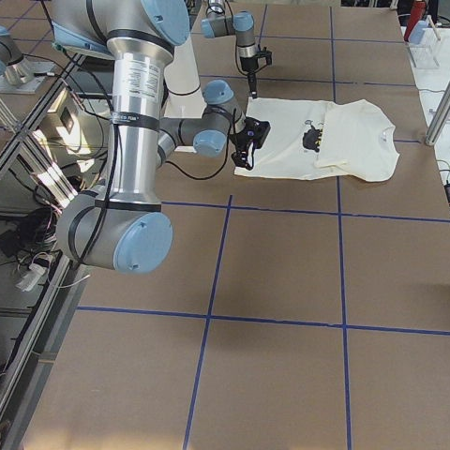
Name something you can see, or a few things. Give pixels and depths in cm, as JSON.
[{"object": "blue plastic cup", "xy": [416, 34], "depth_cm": 195.7}, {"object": "red cylindrical bottle", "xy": [418, 13], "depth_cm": 197.1}]
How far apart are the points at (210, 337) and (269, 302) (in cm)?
19.7
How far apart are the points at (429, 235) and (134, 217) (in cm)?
96.5
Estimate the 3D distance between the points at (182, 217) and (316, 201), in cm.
48.4
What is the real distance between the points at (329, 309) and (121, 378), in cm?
60.2
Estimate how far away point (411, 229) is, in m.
1.20
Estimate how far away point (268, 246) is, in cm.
115.5
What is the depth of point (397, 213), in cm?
123.9
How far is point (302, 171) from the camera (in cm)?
134.5
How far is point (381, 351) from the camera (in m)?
0.96
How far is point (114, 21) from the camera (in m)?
0.59
